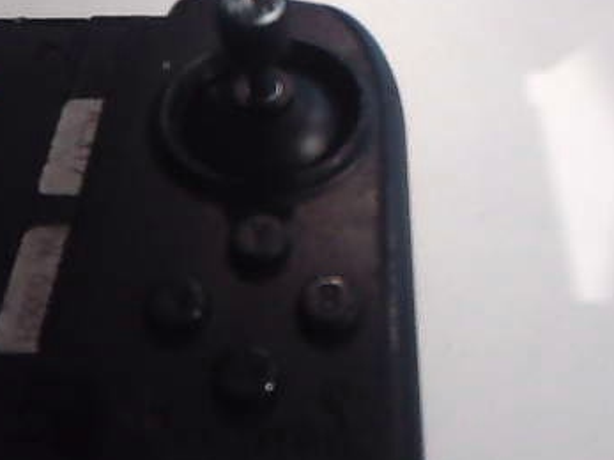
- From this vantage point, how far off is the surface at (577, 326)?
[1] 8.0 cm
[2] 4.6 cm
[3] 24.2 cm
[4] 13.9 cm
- 4
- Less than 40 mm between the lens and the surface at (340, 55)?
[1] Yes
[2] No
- 2
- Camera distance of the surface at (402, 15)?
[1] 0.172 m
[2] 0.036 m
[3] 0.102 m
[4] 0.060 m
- 1
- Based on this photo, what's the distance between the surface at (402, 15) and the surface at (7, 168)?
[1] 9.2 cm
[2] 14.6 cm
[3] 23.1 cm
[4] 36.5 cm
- 1
